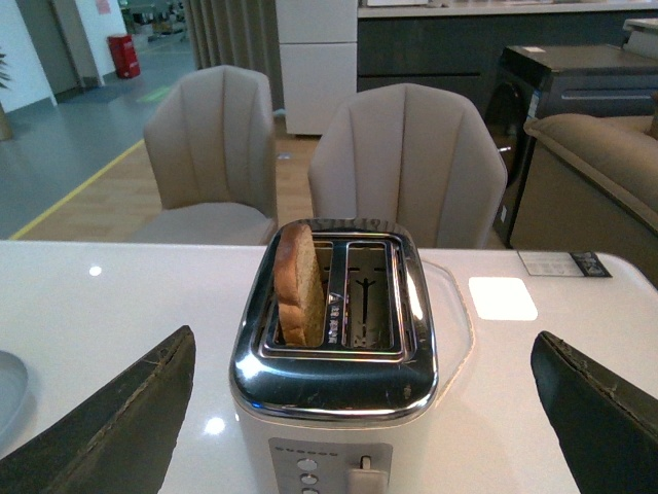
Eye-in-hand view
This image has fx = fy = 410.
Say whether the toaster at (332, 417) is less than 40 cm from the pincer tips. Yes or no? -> yes
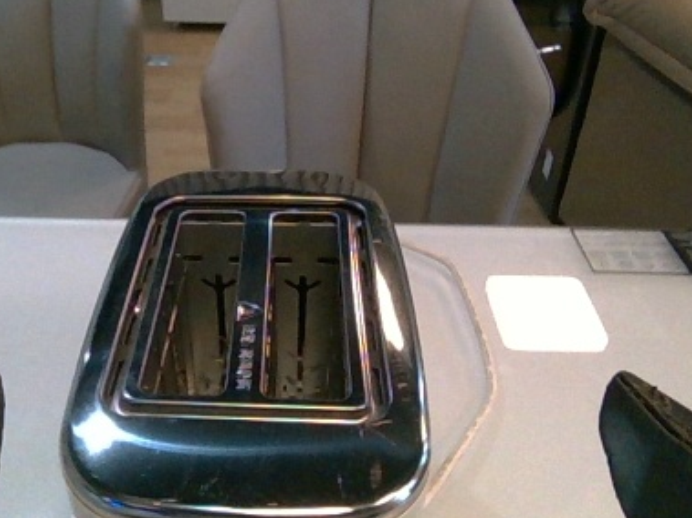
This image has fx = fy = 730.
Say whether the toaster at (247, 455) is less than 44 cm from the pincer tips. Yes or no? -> yes
